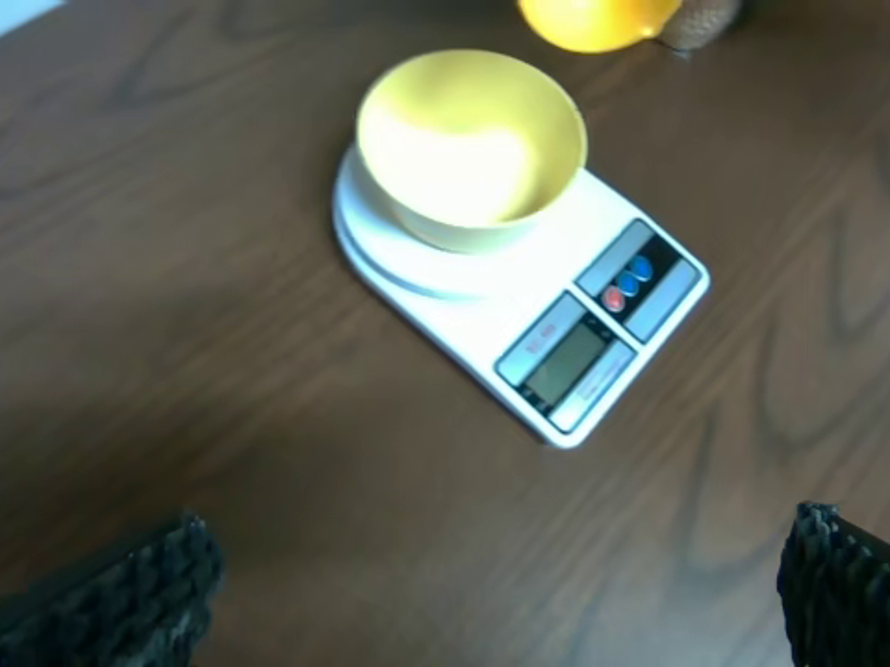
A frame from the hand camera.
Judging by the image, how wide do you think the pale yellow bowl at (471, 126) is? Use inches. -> 4.4 inches or so.
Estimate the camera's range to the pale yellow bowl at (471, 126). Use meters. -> It's 0.365 meters away.
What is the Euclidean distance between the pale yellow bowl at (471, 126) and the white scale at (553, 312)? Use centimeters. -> Approximately 12.4 centimeters.
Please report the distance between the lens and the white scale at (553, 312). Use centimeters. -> That's 34.7 centimeters.
